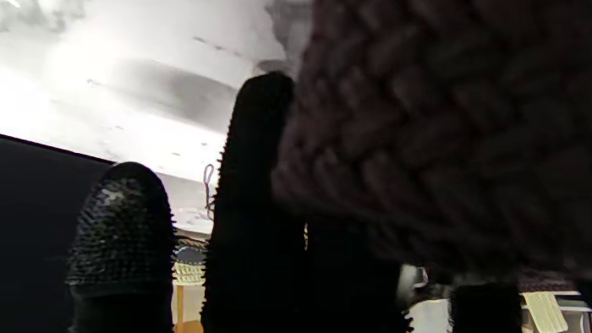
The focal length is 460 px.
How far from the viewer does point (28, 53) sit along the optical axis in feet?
0.349

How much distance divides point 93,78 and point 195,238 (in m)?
0.241

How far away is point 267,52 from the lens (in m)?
0.097

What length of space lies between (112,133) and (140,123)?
14 millimetres

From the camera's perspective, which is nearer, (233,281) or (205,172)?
(233,281)

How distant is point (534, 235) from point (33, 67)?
0.111m

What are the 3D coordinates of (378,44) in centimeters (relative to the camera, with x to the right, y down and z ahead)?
(1.1, -1.6, 6.2)

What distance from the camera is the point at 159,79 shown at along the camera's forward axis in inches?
4.44

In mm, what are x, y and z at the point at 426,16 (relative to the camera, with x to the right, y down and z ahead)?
(17, -19, 58)

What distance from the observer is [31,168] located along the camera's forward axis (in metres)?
0.155

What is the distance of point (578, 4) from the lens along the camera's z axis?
5.4 centimetres

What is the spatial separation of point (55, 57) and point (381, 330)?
0.089 meters

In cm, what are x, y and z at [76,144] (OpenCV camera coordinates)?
(-7.3, -0.7, 16.3)

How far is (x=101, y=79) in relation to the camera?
0.378ft

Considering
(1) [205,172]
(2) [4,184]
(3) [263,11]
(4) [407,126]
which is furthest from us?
(1) [205,172]

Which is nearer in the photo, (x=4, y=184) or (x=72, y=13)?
(x=72, y=13)

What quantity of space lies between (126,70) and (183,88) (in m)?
0.013

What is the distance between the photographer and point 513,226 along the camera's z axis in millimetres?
54

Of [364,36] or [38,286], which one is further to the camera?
[38,286]

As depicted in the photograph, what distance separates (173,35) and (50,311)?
10.9 cm

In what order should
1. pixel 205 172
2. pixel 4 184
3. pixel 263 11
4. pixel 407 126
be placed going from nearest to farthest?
pixel 407 126
pixel 263 11
pixel 4 184
pixel 205 172

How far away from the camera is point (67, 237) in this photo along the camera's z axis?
16.1 cm

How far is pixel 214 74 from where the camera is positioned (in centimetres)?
10.9
